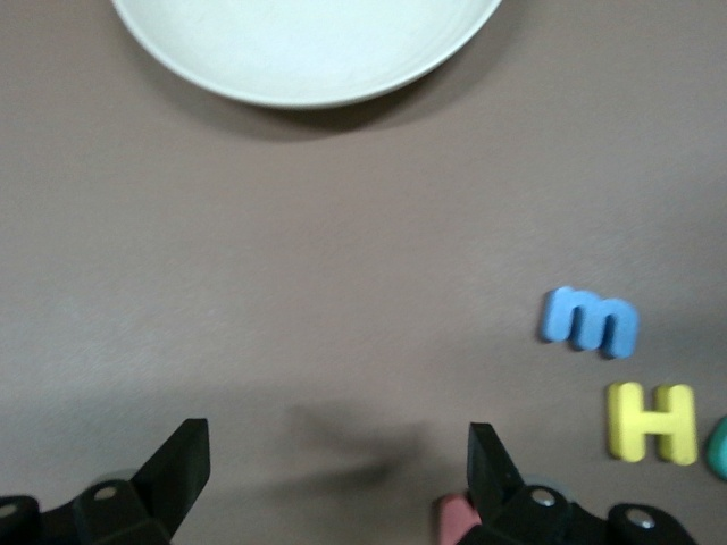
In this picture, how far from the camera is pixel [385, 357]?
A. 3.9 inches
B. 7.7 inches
B.
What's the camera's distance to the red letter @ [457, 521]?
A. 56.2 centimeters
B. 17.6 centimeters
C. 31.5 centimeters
B.
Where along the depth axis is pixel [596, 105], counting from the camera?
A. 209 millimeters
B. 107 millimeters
A.
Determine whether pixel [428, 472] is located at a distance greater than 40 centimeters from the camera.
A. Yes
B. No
B.
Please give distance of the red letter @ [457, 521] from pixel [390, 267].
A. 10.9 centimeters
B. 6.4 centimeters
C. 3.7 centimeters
A.
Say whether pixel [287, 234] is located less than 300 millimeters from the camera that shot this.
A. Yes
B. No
A.
